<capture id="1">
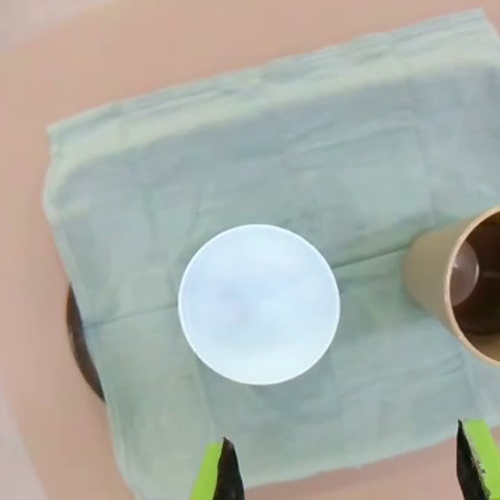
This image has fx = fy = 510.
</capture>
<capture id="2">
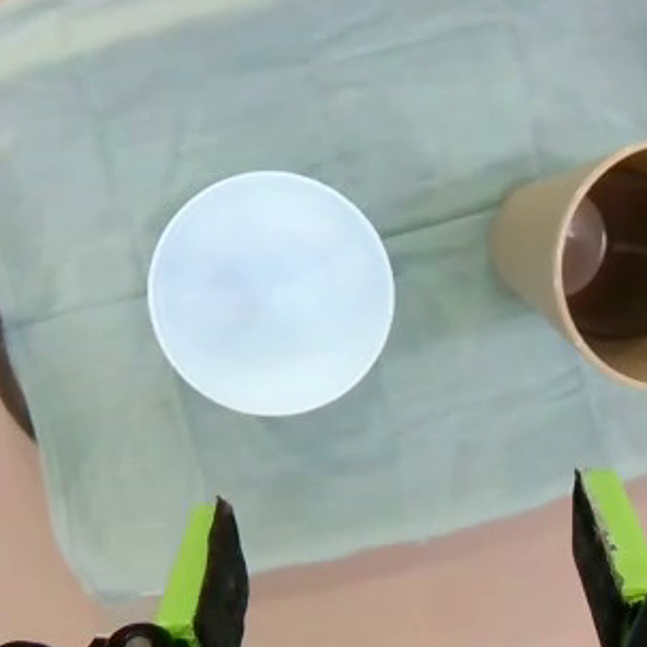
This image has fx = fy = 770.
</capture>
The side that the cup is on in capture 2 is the right.
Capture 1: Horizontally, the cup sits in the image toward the right.
